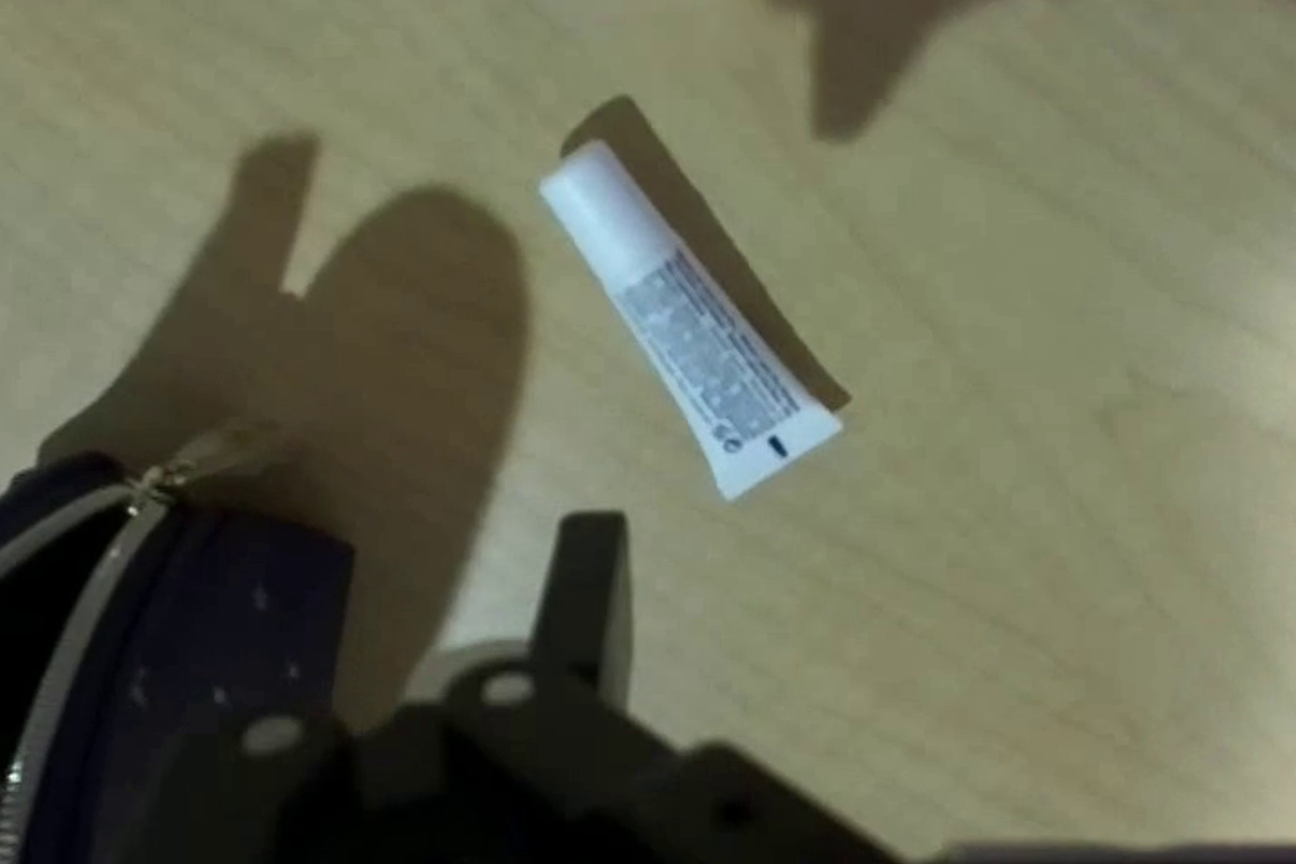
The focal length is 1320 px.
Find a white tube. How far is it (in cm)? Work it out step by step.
Pixel: (759, 419)
Endpoints: (581, 147), (786, 466)
Span in pixels = √((786 - 581)² + (466 - 147)²) = 379 px
True span ≈ 6.9 cm
Depth = focal length × true span / span in pixels = 1320 × 6.9 / 379 = 24.0 cm
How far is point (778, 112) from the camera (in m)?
0.233
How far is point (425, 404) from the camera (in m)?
0.246
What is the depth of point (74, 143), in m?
0.229
